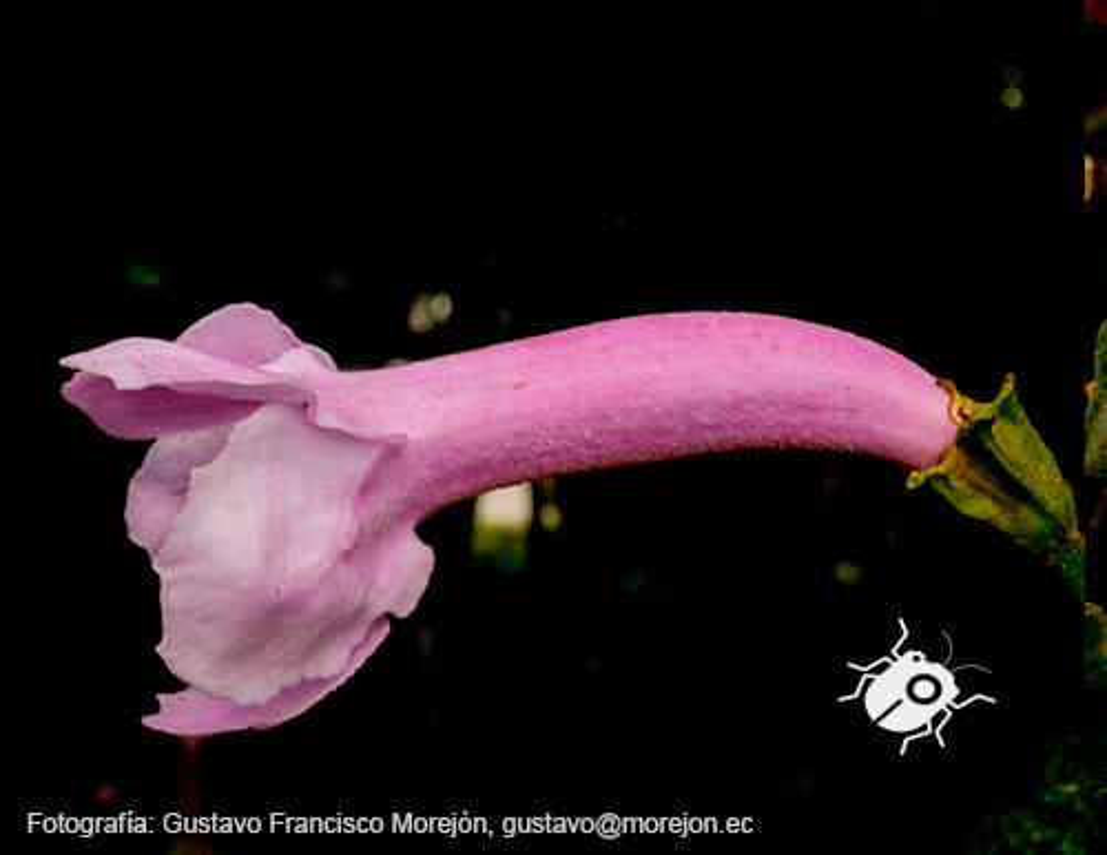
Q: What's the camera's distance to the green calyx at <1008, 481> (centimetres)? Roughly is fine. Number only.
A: 11
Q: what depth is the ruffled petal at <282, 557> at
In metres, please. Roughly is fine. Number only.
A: 0.10
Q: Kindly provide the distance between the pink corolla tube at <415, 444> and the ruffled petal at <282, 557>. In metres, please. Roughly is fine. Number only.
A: 0.01
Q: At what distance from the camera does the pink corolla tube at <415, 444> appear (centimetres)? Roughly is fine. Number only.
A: 11
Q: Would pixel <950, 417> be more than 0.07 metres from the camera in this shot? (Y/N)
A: Y
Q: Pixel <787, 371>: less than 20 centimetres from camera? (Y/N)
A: Y
